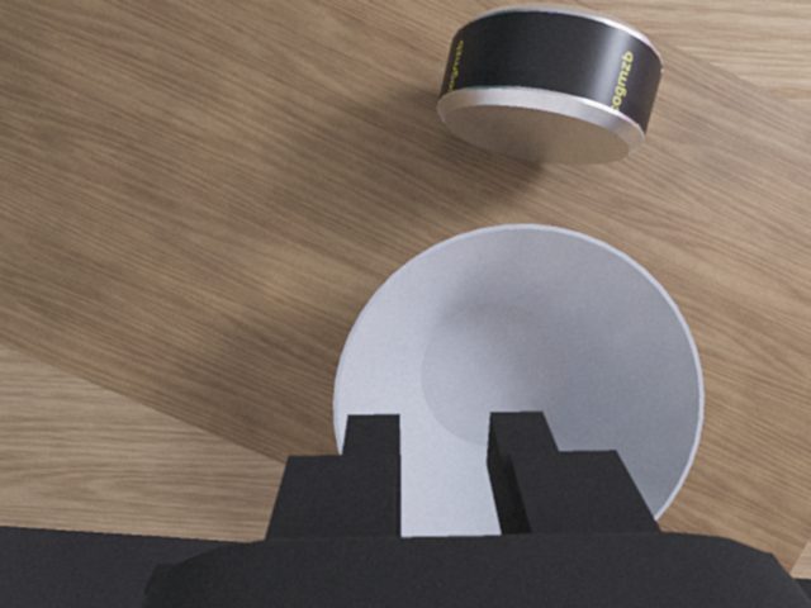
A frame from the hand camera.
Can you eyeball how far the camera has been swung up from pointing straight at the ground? 6 deg
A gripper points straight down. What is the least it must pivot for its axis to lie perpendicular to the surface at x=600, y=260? 58 deg
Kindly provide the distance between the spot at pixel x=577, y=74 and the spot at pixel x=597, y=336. 0.118 m
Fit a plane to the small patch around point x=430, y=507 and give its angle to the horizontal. 58 deg
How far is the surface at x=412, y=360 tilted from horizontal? 58 deg
